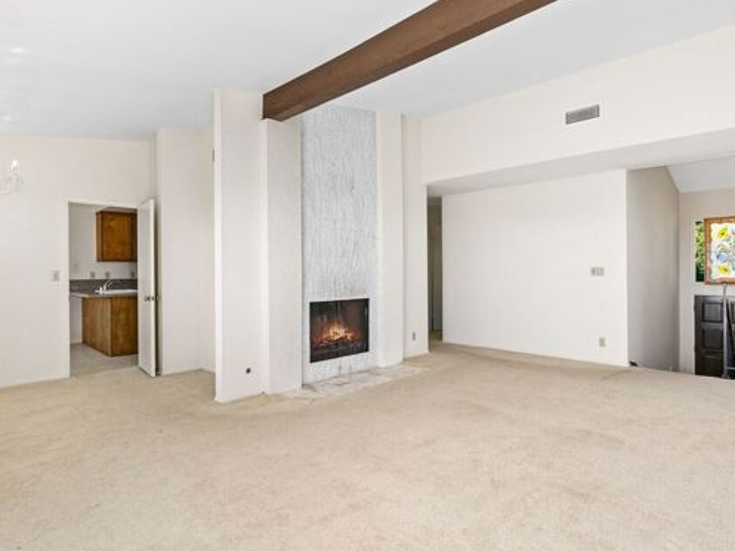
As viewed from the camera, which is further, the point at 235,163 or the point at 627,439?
the point at 235,163

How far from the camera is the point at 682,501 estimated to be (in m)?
2.37

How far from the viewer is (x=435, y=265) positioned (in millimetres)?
9287

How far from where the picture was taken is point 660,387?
4.47 metres

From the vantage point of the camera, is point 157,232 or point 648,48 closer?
point 648,48

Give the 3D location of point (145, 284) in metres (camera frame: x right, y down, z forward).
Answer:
(-2.60, 0.10, 5.78)

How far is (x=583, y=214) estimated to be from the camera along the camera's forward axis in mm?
5734

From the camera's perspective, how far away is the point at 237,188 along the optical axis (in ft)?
14.8

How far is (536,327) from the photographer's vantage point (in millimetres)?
6187

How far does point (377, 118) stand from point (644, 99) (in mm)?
2810

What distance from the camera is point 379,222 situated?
5700 millimetres

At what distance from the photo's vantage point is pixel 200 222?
5.87m

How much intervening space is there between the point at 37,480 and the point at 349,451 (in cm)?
182

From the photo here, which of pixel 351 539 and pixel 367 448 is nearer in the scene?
pixel 351 539

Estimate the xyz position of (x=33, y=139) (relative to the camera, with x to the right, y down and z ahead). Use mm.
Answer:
(-3598, -1470, 5350)

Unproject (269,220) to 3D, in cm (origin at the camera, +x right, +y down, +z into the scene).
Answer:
(-92, -52, 462)

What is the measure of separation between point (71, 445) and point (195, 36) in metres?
2.99

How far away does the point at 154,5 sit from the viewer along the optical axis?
2997 millimetres

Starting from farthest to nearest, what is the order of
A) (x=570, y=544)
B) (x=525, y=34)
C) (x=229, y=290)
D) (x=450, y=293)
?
(x=450, y=293) > (x=229, y=290) > (x=525, y=34) > (x=570, y=544)

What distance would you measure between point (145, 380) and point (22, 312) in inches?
57.8

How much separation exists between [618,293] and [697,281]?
3.71 meters

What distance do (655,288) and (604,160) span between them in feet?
8.80

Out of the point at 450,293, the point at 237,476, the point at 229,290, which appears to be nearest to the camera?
the point at 237,476
